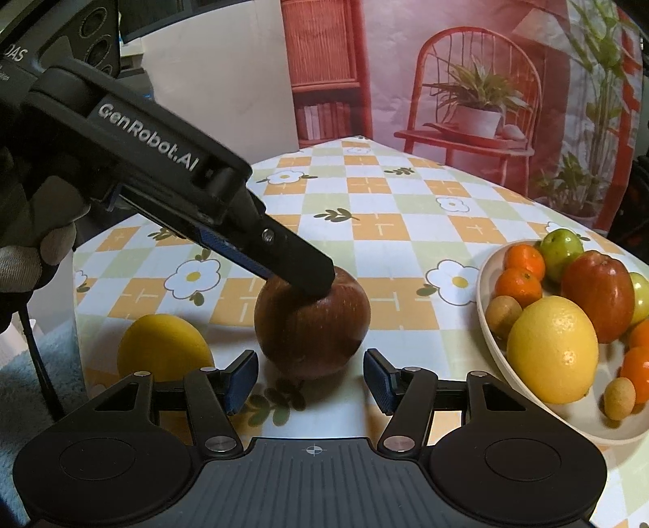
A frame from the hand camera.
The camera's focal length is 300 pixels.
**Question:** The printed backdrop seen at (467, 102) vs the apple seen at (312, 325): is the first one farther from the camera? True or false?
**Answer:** true

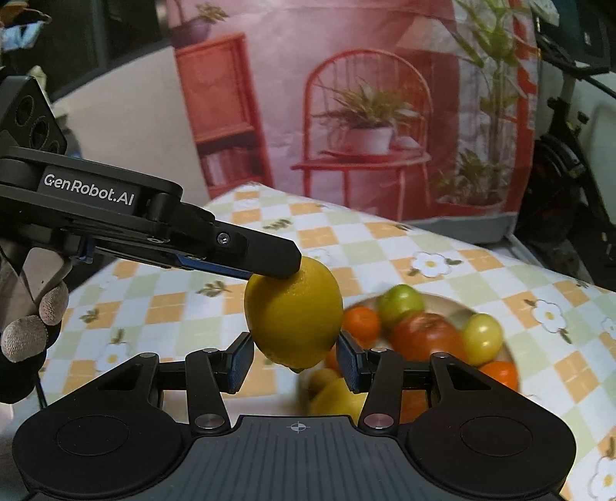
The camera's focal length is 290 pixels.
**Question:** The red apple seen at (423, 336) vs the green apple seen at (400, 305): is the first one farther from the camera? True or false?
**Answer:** false

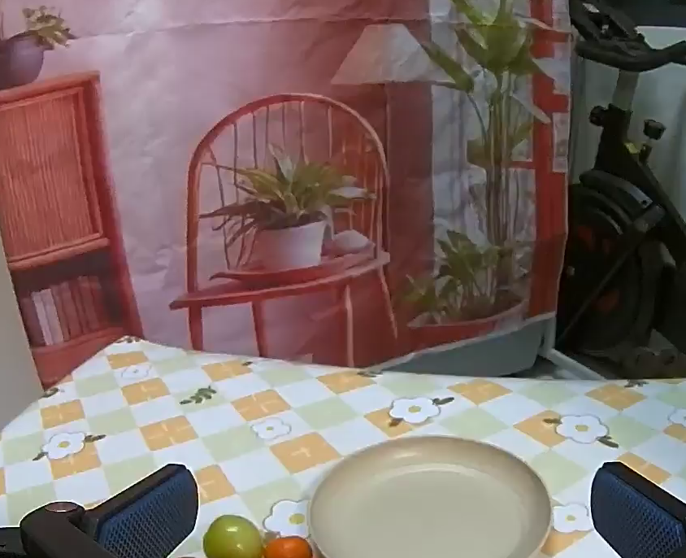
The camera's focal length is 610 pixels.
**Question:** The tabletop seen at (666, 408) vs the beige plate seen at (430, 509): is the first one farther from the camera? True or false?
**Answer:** true

